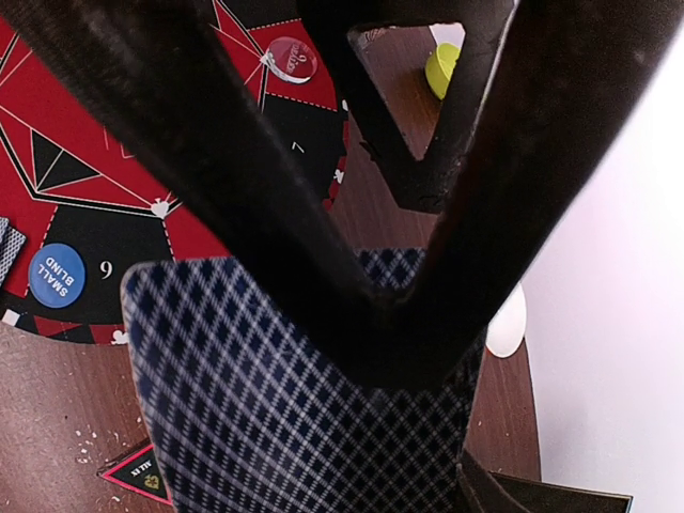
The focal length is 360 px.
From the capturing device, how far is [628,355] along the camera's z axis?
41.0 centimetres

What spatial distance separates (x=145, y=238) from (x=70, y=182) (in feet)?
0.268

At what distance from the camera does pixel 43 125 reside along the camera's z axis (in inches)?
8.47

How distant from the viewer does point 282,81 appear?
35.9 centimetres

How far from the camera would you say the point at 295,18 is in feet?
1.263

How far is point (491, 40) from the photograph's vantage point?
8.8 centimetres

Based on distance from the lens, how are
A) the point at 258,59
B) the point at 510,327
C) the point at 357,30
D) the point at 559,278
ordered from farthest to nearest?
1. the point at 559,278
2. the point at 510,327
3. the point at 258,59
4. the point at 357,30

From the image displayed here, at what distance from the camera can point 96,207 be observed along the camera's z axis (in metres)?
0.238

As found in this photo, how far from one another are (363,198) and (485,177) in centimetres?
36.9

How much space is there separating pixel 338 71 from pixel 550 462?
2.352 feet

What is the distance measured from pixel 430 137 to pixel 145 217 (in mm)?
382

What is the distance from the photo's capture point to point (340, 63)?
104 millimetres

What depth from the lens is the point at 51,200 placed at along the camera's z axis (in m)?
0.217

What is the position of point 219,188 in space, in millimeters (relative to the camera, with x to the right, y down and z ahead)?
(-13, -7, 36)

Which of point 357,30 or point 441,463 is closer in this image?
point 441,463

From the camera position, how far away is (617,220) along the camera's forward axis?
408 mm

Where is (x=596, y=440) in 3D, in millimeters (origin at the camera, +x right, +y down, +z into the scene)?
(420, 314, 453)

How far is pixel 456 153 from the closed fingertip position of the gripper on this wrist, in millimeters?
94

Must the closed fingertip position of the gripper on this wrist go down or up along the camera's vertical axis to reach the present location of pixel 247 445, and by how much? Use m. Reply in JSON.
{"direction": "up", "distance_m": 0.023}

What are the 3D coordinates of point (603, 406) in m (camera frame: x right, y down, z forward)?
(0.410, 0.245, 0.445)

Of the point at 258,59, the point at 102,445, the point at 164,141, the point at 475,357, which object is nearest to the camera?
the point at 164,141

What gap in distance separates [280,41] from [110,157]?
0.230 m

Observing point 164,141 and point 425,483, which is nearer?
point 164,141

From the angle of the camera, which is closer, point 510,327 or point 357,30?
point 357,30

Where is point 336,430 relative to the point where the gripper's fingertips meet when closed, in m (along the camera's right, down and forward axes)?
(-0.003, -0.024, -0.034)

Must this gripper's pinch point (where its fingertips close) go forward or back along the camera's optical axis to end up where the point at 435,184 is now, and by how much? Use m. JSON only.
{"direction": "forward", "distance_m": 0.022}
